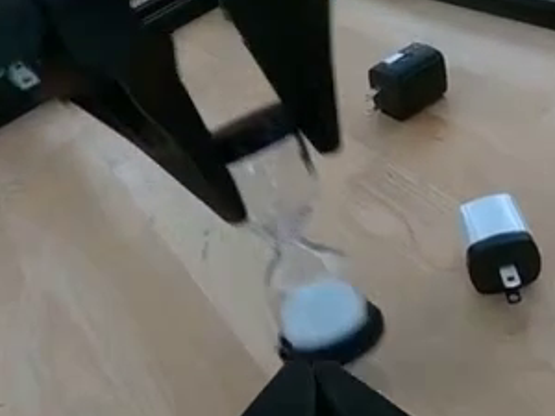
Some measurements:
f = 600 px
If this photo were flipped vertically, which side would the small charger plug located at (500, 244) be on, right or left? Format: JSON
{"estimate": "right"}
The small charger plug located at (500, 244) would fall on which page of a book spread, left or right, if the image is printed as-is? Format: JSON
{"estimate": "right"}
